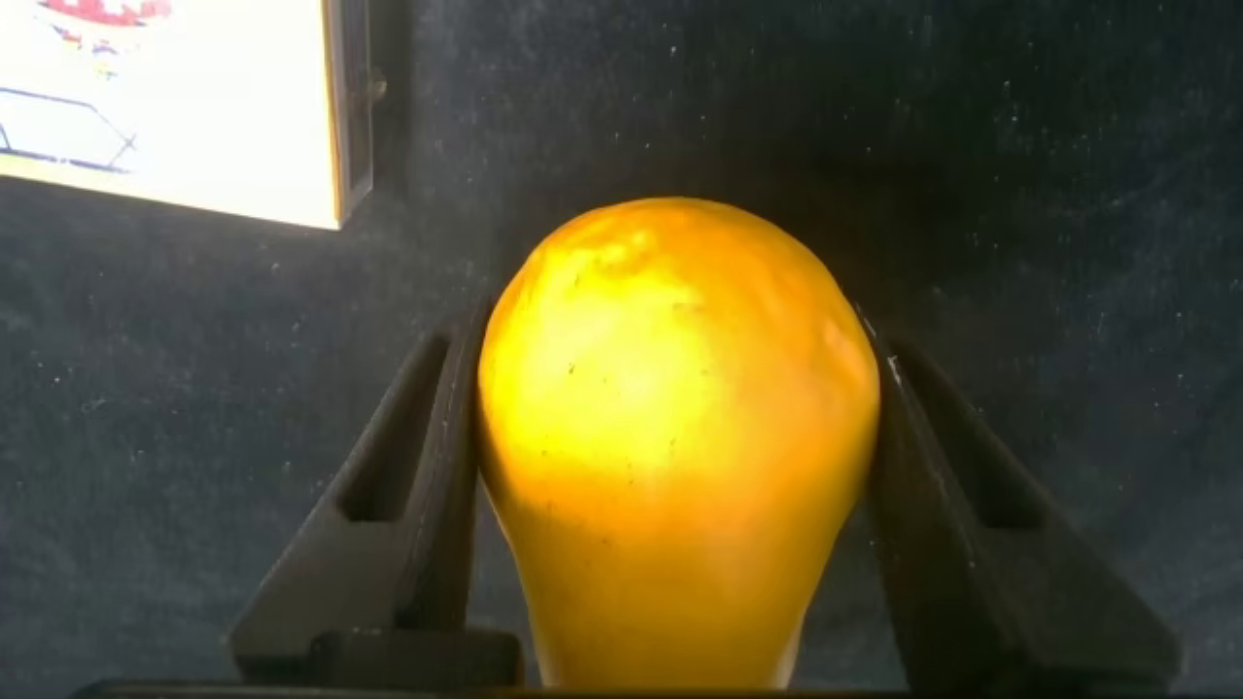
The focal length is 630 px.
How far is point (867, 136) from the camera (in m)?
0.11
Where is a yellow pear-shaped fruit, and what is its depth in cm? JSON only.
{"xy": [680, 385], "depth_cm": 8.5}
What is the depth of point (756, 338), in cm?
8.8
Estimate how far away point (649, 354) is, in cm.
8.7
